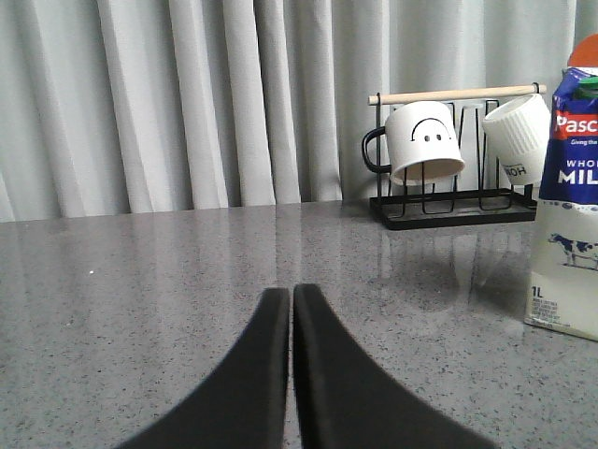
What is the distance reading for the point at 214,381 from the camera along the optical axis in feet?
0.241

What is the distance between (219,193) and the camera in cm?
78.5

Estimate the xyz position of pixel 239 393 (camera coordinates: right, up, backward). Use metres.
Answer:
(-0.009, -0.029, -0.070)

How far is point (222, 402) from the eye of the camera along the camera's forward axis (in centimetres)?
6.8

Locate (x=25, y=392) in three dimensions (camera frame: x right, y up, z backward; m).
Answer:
(-0.198, -0.136, -0.333)

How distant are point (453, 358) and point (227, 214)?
0.471 metres

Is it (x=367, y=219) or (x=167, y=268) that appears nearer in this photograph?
(x=167, y=268)

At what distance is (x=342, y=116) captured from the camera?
0.785 m

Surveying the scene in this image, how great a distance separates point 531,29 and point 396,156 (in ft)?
1.207

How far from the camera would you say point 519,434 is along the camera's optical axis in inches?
10.57

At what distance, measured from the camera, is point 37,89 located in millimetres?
719

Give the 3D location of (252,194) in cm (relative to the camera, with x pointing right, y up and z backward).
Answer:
(-8.0, 1.7, -78.8)

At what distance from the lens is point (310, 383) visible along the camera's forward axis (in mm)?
76

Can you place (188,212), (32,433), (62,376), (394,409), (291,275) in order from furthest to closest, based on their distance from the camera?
(188,212) → (291,275) → (62,376) → (32,433) → (394,409)

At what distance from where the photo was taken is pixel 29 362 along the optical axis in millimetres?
369

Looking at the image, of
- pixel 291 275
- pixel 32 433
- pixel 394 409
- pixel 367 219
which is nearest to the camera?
pixel 394 409

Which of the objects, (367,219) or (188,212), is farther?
(188,212)

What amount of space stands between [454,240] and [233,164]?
0.399 m

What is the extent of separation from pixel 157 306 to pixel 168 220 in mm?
300

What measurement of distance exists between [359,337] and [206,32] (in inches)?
21.75

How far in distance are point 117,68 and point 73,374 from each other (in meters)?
0.504

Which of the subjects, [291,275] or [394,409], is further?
[291,275]

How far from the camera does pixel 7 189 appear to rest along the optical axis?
2.522 ft
